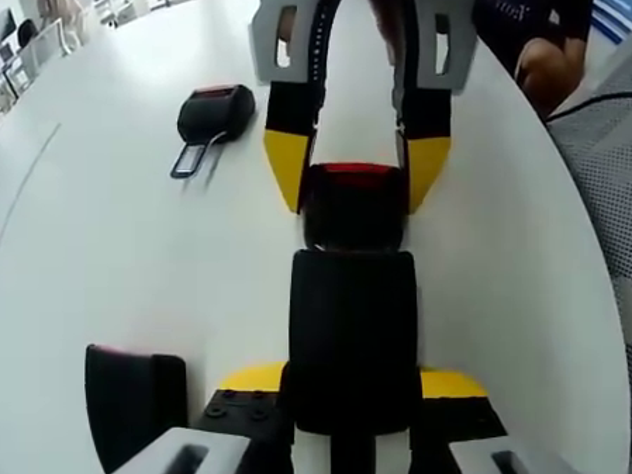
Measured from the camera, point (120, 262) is 15.0 centimetres away.
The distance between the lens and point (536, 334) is 11.4 centimetres.
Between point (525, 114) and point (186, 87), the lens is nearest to point (525, 114).
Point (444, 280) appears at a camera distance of 13.4 centimetres.
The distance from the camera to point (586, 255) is 12.9 centimetres.
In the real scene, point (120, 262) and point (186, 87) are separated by 17.2 centimetres, point to point.
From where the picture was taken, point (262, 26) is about 9.9 centimetres away.
